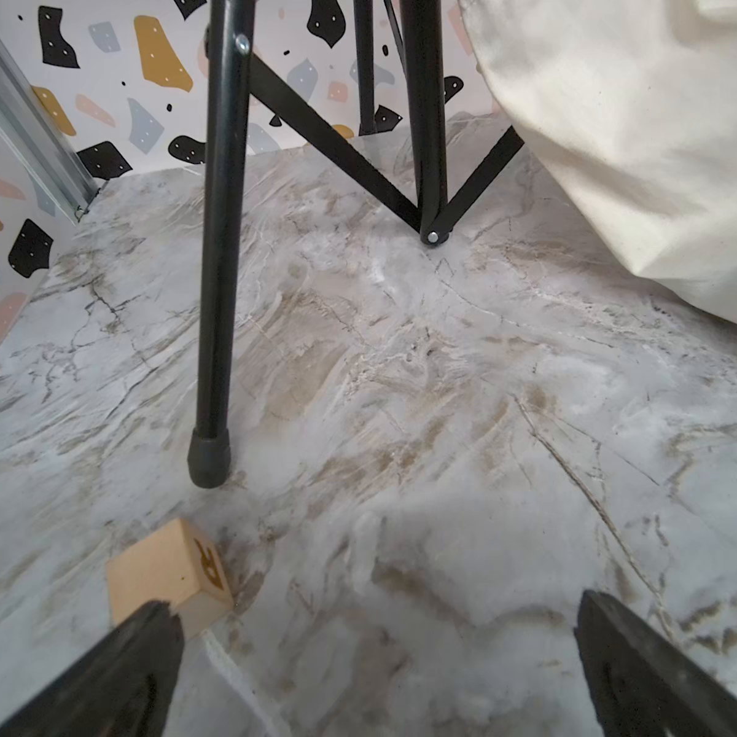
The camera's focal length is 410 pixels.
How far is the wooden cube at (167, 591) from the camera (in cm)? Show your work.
True span ≈ 3.6 cm
Endpoints: (137, 542), (194, 634)
Apparent span = √((194 − 137)² + (634 − 542)²) = 108 px
Distance from the camera = focal length × true span / apparent span = 410 × 3.6 / 108 = 13.7 cm
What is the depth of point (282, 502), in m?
0.182
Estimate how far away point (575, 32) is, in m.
0.155
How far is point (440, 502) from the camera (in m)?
0.173
